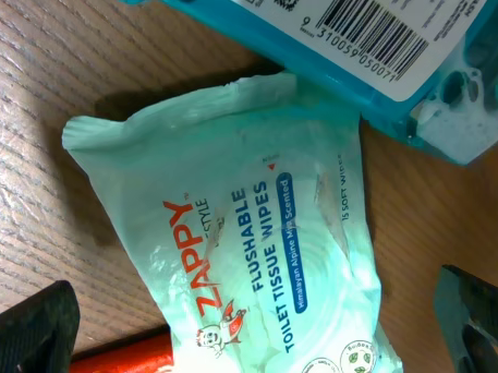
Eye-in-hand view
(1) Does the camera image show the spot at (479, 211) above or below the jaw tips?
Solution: above
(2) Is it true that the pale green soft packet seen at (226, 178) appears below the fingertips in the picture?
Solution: no
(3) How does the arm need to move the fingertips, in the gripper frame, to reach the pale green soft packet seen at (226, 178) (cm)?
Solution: left 0 cm, up 3 cm, forward 1 cm
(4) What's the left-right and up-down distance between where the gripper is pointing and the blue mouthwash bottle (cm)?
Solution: right 5 cm, up 6 cm
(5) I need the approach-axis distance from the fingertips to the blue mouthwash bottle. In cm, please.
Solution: 1 cm
